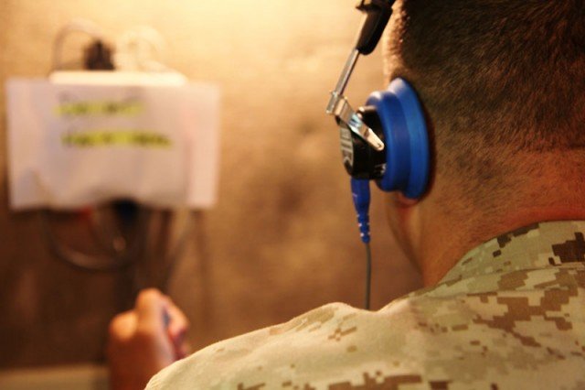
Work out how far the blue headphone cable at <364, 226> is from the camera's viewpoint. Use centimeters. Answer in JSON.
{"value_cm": 90.2}
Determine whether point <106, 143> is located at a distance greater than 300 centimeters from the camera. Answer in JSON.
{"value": false}
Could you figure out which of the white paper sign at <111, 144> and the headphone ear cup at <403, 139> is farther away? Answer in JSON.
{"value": "white paper sign"}
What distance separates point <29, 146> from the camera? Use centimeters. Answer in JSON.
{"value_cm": 119.4}
